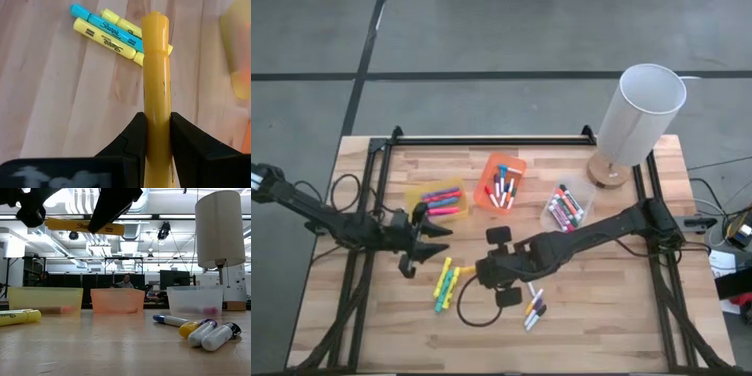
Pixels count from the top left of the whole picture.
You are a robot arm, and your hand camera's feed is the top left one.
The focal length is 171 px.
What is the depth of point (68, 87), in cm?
23.2
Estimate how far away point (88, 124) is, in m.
0.231
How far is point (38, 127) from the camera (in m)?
0.213
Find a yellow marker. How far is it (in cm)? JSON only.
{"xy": [156, 78], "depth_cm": 9.6}
